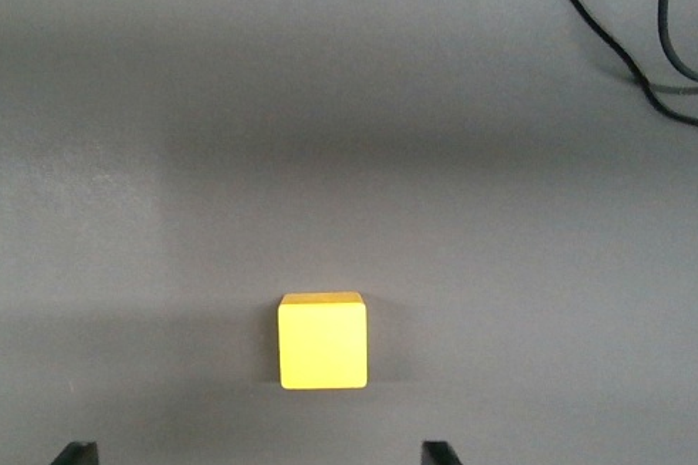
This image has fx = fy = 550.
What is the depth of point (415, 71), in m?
0.35
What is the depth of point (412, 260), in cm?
35.8
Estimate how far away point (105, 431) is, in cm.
37.9
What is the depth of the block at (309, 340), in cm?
31.0
